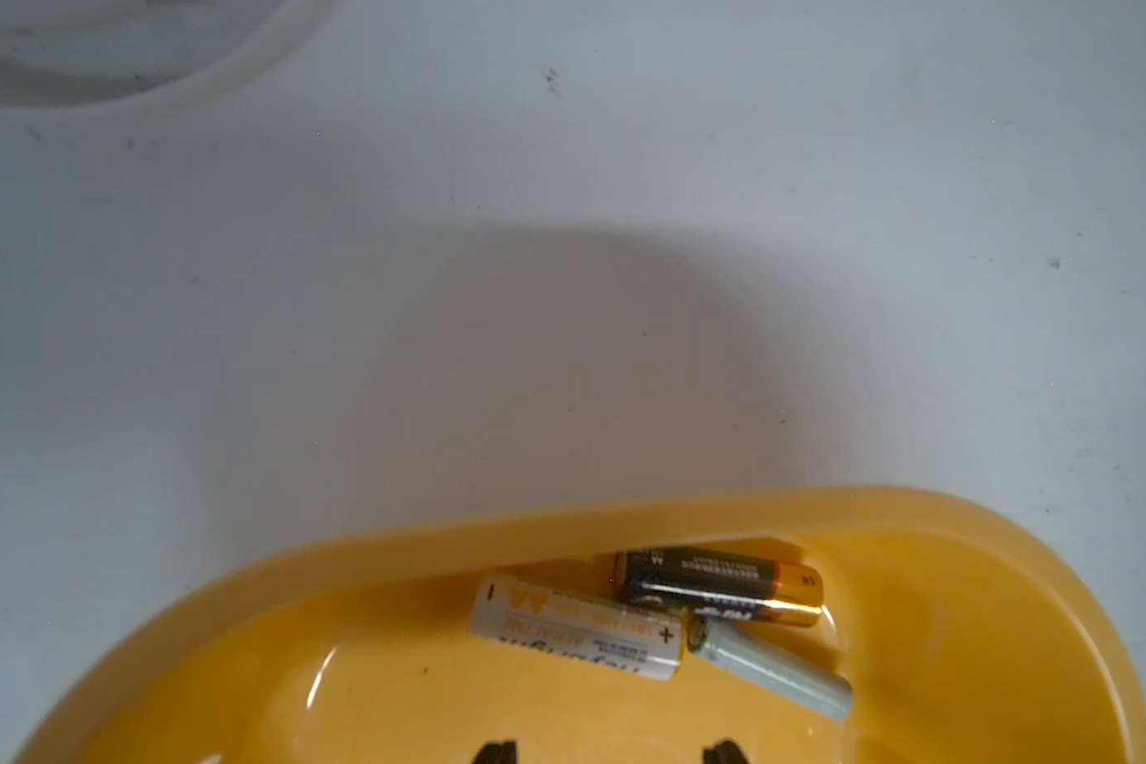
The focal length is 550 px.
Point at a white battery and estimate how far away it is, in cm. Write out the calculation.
Position in the image: (524, 614)
Edge pixels: (475, 601), (681, 652)
Size in pixels = sqrt((681 - 475)**2 + (652 - 601)**2) = 212 px
Real size ~ 4.8 cm
Depth = focal length * real size / size in pixels = 550 * 4.8 / 212 = 12.5 cm
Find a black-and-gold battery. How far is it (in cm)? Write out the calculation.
Position in the image: (727, 586)
Edge pixels: (615, 568), (823, 601)
Size in pixels = sqrt((823 - 615)**2 + (601 - 568)**2) = 211 px
Real size ~ 5.2 cm
Depth = focal length * real size / size in pixels = 550 * 5.2 / 211 = 13.6 cm
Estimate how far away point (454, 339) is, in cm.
13.1
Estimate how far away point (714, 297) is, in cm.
14.2
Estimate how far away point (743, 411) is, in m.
0.14
